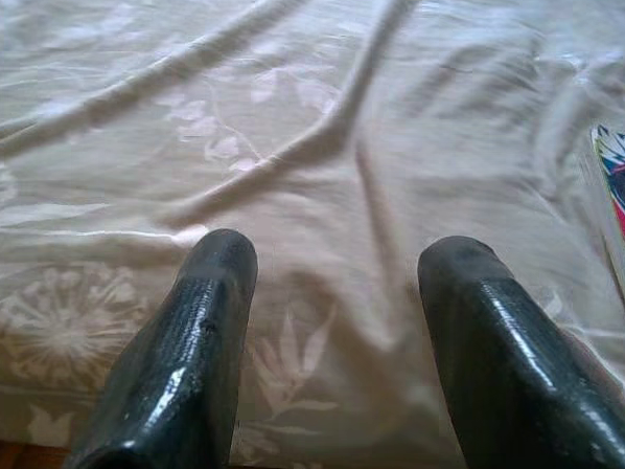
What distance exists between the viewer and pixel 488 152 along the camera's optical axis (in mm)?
303

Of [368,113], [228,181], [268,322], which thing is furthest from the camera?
[368,113]

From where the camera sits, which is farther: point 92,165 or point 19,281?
point 92,165

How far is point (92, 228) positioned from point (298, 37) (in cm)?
22.9

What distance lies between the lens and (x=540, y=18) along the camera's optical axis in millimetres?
397

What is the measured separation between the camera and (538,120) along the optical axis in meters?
0.324

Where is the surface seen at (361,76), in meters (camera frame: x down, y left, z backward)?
(-0.124, -0.038, -0.333)

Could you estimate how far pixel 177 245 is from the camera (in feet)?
0.820

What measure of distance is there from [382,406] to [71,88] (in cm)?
30.9

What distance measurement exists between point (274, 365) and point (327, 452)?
7.2 centimetres

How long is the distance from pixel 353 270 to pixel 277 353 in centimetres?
6.4

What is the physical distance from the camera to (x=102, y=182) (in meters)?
0.270

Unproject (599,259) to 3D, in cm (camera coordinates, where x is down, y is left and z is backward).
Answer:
(1.5, -18.0, -26.4)

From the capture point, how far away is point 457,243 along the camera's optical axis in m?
0.092

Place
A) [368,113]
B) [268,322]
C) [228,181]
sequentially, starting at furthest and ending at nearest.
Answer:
[368,113]
[228,181]
[268,322]

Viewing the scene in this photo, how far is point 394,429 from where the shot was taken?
23.9cm

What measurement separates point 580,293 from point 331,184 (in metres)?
0.164

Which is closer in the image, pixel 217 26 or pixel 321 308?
pixel 321 308

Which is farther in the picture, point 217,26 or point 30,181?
point 217,26

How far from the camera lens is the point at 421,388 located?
233 millimetres

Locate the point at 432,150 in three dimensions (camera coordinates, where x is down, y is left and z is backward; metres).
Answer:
(-0.059, -0.084, -0.299)

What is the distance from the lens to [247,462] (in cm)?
29.9

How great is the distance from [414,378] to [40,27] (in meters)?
0.394
